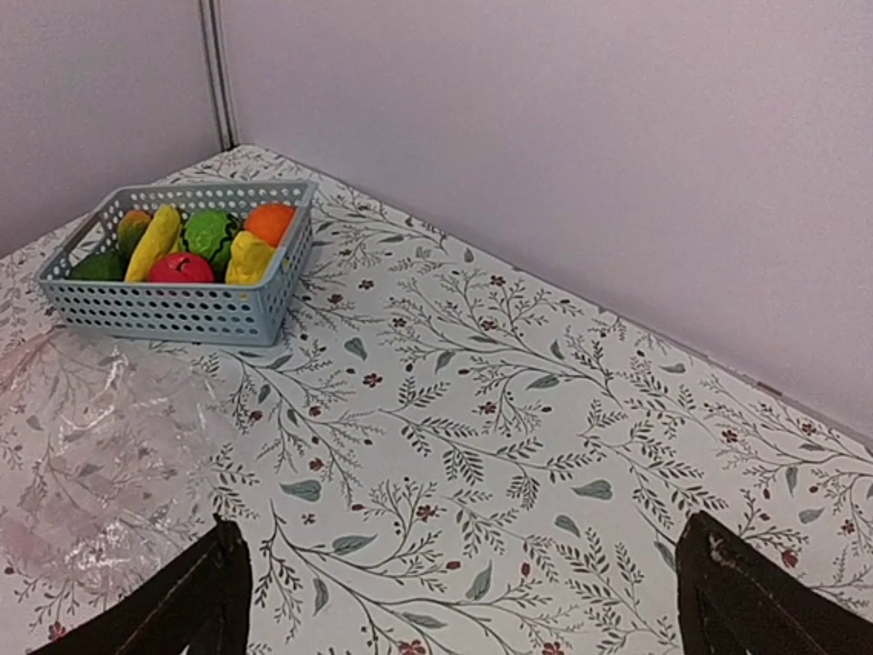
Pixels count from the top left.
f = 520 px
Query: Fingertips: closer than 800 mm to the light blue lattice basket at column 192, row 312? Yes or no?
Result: Yes
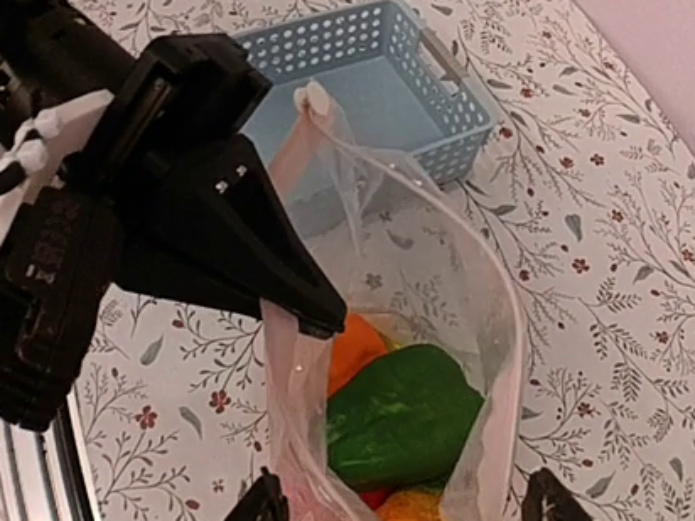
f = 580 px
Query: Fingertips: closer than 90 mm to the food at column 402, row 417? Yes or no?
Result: No
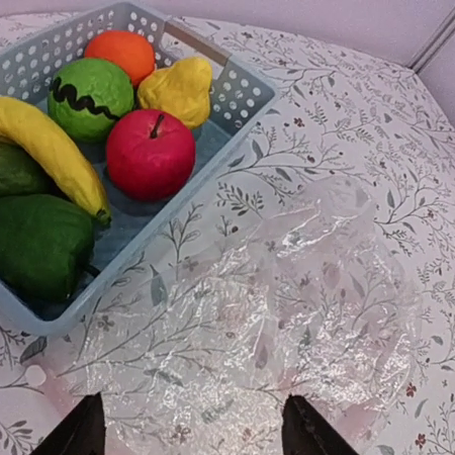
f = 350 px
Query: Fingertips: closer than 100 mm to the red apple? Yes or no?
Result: No
